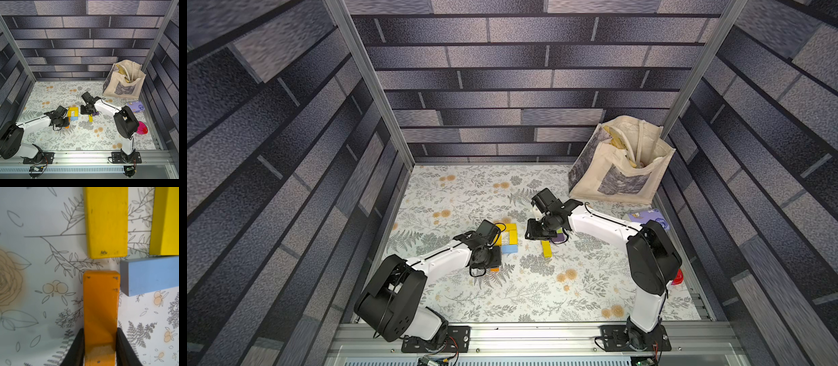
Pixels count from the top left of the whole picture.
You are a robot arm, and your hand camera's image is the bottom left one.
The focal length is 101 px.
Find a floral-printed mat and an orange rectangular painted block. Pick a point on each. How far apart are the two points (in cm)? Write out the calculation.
Floral-printed mat: at (0, 279), depth ~ 7.2 cm
Orange rectangular painted block: at (100, 299), depth ~ 7.8 cm
Difference across the image ~ 7.3 cm
Depth difference = 7.8 - 7.2 = 0.6 cm
Distance = sqrt(difference across the image**2 + depth difference**2) = sqrt(7.3**2 + 0.6**2) = 7.3 cm
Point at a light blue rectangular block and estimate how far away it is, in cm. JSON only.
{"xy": [152, 275], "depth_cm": 8.9}
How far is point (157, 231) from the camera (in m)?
0.09
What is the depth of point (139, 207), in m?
0.09
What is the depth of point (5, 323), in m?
0.08
